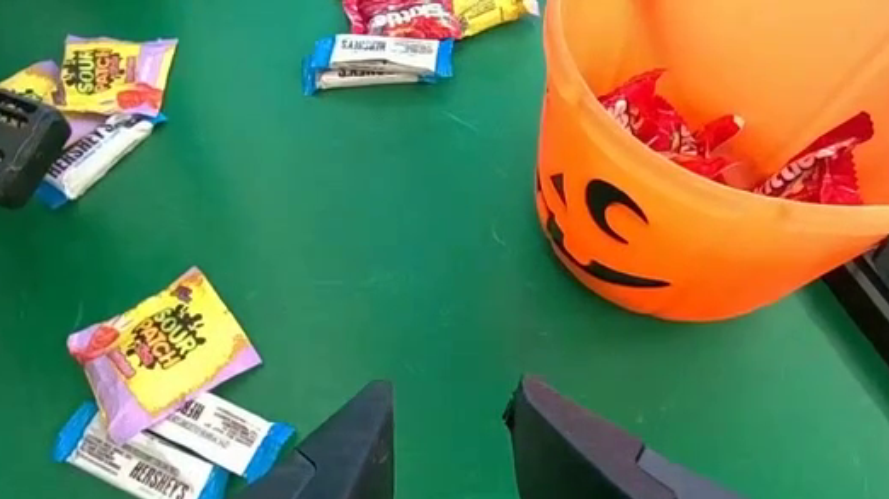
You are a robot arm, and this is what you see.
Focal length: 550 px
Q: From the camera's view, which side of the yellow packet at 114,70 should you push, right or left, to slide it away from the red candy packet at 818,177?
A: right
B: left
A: A: right
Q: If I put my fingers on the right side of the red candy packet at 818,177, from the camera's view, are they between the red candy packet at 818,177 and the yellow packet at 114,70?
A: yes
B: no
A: B: no
